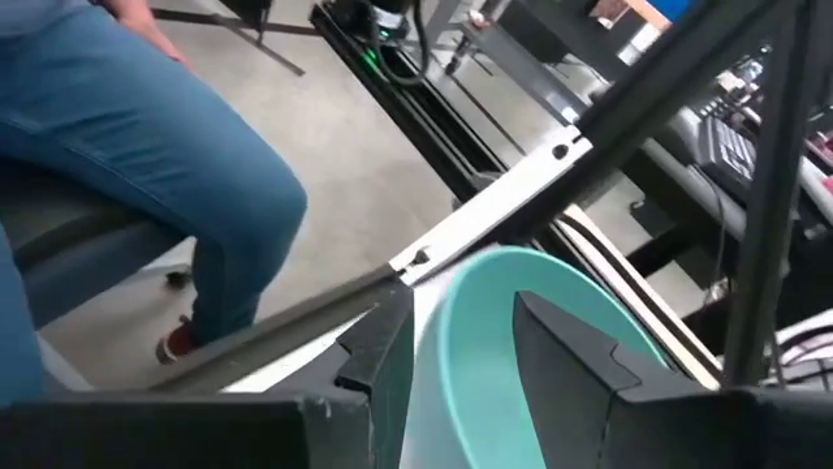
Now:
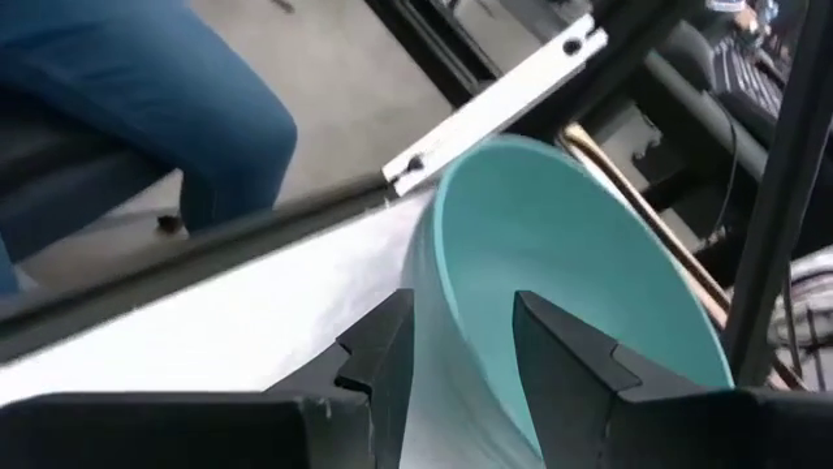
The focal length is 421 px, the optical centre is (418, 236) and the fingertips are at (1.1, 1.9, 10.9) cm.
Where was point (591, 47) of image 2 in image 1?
[578, 152]
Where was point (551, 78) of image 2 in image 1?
[543, 179]
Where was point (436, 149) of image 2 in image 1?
[439, 243]
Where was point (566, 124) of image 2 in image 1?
[559, 212]
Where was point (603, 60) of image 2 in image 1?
[590, 160]
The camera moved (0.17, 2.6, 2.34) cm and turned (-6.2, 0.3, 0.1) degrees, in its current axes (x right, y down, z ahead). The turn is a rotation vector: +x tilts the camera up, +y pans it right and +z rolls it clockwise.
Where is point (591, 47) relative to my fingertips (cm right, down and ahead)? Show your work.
Match in image 1: (578, 152)
Lens distortion: small
Without the rotation = (578, 152) rotated by (6.2, -0.3, -0.1) degrees = (580, 103)
Shift in y = 103 - 47 = 56 px
Pixels from centre = 103 - 236 = -133 px
Depth = (focal length * move down - pixels from centre * move ahead) / shift = (421 * 2.6 - (-133) * 2.34) / 56 = (1094.6 - (-311.22)) / 56 = 1405.82 / 56 = 25.1 cm
Right of the camera = (x - centre x) * depth / focal length = (591 - 418) * 25.1 / 421 = 10.3 cm
Down from the camera = (y - centre y) * depth / focal length = (47 - 236) * 25.1 / 421 = -11.3 cm
From the fingertips = (right, down, depth) - fingertips = (10.3, -11.3, 25.1) - (1.1, 1.9, 10.9) = (9.2, -13.2, 14.2) cm
Between the fingers? no
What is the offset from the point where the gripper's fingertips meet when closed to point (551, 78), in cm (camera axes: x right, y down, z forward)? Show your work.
Match in image 1: (543, 179)
Lens distortion: small
Without the rotation = (543, 179) rotated by (6.2, -0.3, -0.1) degrees = (543, 132)
Shift in y = 132 - 78 = 54 px
Pixels from centre = 132 - 236 = -104 px
Depth = (focal length * move down - pixels from centre * move ahead) / shift = (421 * 2.6 - (-104) * 2.34) / 54 = (1094.6 - (-243.36)) / 54 = 1337.96 / 54 = 24.8 cm
Right of the camera = (x - centre x) * depth / focal length = (551 - 418) * 24.8 / 421 = 7.8 cm
Down from the camera = (y - centre y) * depth / focal length = (78 - 236) * 24.8 / 421 = -9.3 cm
From the fingertips = (right, down, depth) - fingertips = (7.8, -9.3, 24.8) - (1.1, 1.9, 10.9) = (6.7, -11.2, 13.9) cm
Between the fingers? no
